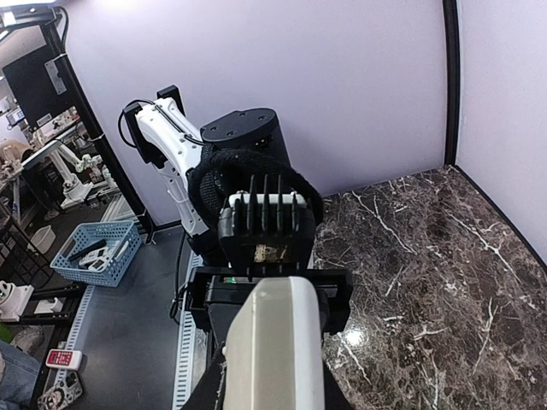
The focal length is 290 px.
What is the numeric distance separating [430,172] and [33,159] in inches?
51.23

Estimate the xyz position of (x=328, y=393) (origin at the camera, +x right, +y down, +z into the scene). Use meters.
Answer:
(0.016, 0.047, 0.062)

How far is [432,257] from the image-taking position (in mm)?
573

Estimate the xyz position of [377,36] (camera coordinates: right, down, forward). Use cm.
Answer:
(28.4, -43.0, 62.1)

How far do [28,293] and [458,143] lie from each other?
1.533 metres

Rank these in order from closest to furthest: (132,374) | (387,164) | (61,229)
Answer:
1. (132,374)
2. (387,164)
3. (61,229)

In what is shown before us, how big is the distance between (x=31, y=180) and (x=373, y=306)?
389.7 cm

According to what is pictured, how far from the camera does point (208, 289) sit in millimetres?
174

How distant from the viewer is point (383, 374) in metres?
0.419

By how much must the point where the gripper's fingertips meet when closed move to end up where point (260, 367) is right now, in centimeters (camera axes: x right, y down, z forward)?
(-0.1, -1.8, -3.8)

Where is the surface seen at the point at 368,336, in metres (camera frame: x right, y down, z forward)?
(0.192, 0.243, 0.486)

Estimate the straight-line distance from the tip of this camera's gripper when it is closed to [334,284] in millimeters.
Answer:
89

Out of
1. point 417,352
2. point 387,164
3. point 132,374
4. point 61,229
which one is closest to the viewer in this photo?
point 417,352

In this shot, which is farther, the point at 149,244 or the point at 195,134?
the point at 149,244

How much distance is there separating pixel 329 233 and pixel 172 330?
1.458ft

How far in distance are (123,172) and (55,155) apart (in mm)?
643

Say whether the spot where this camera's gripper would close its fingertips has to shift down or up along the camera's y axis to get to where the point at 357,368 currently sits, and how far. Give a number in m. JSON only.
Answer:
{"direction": "down", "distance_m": 0.235}

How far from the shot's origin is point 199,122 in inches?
28.81

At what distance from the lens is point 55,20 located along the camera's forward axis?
504 millimetres

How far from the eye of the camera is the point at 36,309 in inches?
28.54

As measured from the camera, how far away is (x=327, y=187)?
0.886 m

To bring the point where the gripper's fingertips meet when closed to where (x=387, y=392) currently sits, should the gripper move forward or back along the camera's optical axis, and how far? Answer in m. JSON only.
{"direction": "forward", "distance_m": 0.298}

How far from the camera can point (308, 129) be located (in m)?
0.766

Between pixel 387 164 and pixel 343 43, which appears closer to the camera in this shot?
pixel 343 43

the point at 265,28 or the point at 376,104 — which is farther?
the point at 376,104

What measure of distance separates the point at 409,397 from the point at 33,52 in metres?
1.204

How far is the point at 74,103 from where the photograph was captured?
25.32 inches
